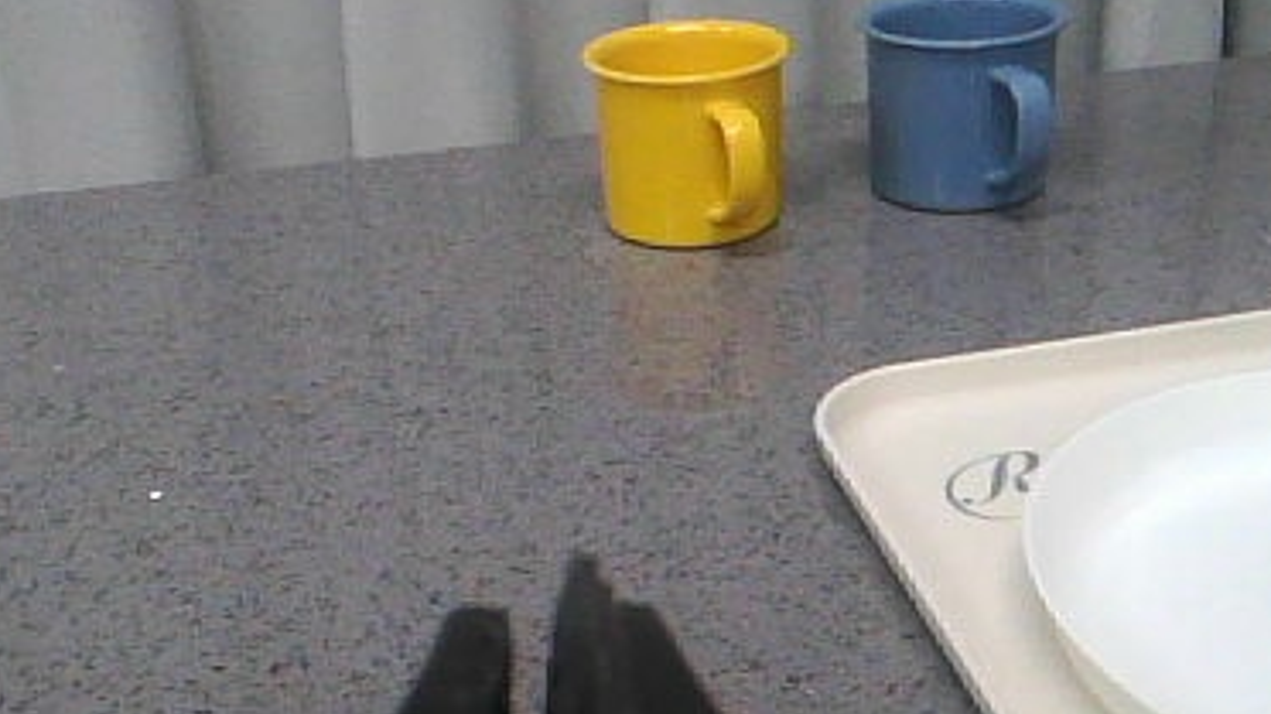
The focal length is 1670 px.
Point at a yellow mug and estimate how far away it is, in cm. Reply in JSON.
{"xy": [688, 93], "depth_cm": 59.5}
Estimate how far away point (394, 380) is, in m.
0.543
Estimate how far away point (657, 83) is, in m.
0.597
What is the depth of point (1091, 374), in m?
0.502
